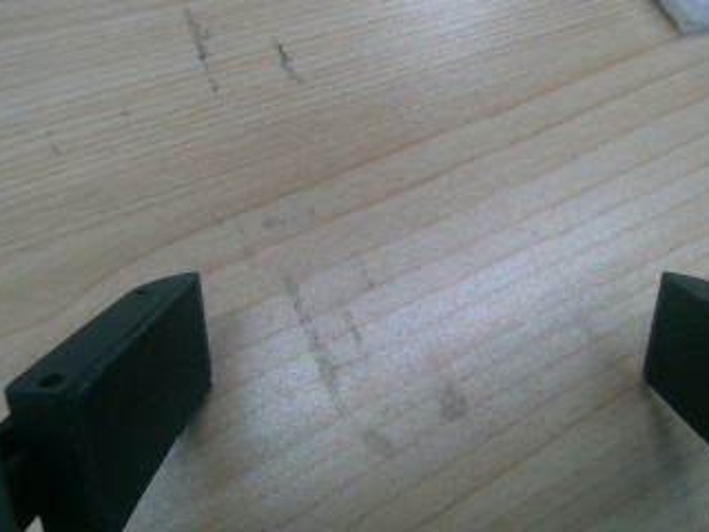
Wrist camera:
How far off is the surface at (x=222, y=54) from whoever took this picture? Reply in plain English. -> From the lens, the surface at (x=222, y=54) is about 13.8 centimetres away.
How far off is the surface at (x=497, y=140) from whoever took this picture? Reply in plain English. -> From the lens, the surface at (x=497, y=140) is about 12.5 centimetres away.
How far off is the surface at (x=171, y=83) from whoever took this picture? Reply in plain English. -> From the lens, the surface at (x=171, y=83) is about 13.4 centimetres away.
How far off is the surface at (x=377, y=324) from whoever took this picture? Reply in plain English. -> From the lens, the surface at (x=377, y=324) is about 10.7 centimetres away.
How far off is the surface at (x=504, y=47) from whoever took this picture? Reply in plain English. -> From the lens, the surface at (x=504, y=47) is about 13.7 centimetres away.
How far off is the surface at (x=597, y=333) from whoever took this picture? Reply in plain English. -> From the lens, the surface at (x=597, y=333) is about 10.5 centimetres away.
